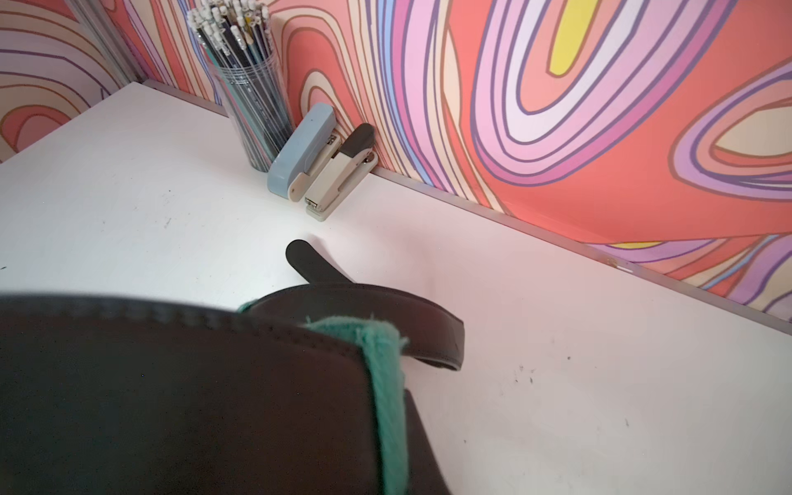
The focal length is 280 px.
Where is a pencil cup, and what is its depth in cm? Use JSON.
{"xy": [251, 86], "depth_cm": 34.4}
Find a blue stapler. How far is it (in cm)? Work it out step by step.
Position in the image: (312, 145)
Edges: (277, 194), (334, 114)
Apparent span = sqrt((334 - 277)^2 + (194 - 114)^2) = 98 px
Actual span ≈ 14.8 cm
Distance = focal length * actual span / apparent span = 280 * 14.8 / 98 = 42.3 cm
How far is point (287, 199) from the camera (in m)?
0.421
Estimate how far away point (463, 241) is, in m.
0.396
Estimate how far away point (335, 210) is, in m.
0.414
